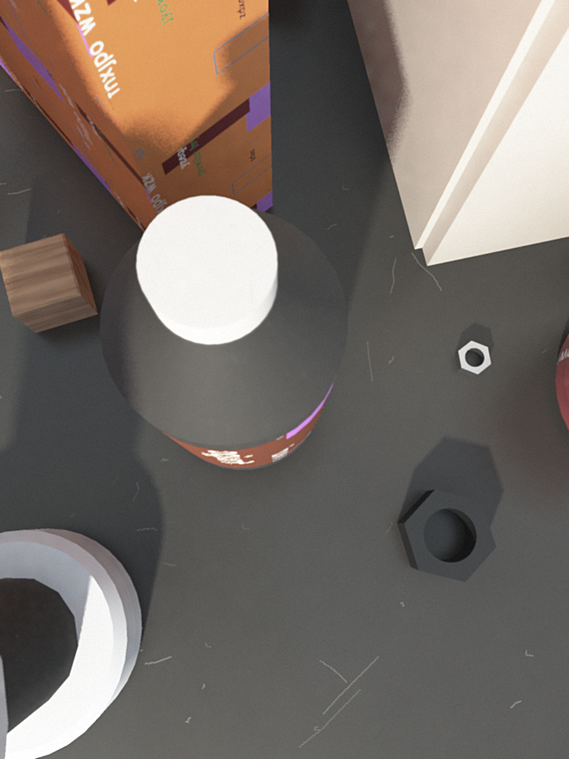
camera-to-block at pixel [47, 283] distance: 27.6 cm.
camera-to-bottle at pixel [231, 337] distance: 15.4 cm.
camera range to the nut at pixel [479, 352]: 29.7 cm.
camera range to the point at [416, 470]: 29.1 cm.
the point at [562, 142] range from camera: 21.5 cm.
